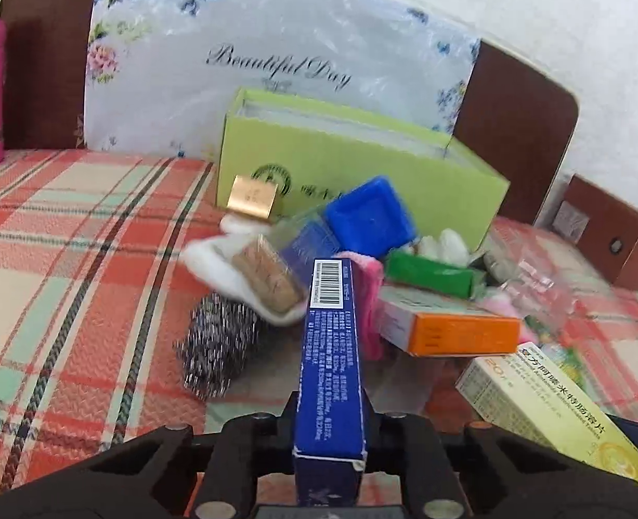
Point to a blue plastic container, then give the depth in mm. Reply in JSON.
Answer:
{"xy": [368, 217], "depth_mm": 269}

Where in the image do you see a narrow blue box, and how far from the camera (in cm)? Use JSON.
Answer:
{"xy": [330, 368], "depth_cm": 10.7}

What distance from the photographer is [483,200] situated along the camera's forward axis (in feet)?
1.202

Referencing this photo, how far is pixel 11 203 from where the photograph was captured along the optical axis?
284 mm

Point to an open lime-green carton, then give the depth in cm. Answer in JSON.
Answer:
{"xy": [360, 171], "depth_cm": 34.0}

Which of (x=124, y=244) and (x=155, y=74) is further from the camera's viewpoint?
(x=155, y=74)

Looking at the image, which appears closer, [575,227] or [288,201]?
[288,201]

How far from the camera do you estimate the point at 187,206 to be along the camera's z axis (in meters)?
0.340

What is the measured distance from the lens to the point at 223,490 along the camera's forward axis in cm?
6.2

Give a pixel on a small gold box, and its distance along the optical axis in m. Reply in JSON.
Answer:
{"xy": [251, 196], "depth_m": 0.264}

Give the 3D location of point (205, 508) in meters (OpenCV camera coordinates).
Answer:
(-0.021, 0.043, 0.056)

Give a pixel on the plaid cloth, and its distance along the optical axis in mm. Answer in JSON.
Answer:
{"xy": [48, 275], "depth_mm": 224}

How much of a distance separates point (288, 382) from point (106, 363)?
0.104 m

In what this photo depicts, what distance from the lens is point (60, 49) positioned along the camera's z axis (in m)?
0.358

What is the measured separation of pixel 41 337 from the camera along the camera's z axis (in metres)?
0.182

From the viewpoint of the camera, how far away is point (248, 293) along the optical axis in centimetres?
18.7

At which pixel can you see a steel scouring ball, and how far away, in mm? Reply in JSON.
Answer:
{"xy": [217, 344], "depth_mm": 175}

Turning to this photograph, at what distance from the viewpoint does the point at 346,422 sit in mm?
88

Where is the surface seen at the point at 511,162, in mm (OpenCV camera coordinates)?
(291, -155, 528)

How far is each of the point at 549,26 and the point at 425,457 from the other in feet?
2.077

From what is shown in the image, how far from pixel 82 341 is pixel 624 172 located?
0.872 meters

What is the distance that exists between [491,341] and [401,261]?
107mm
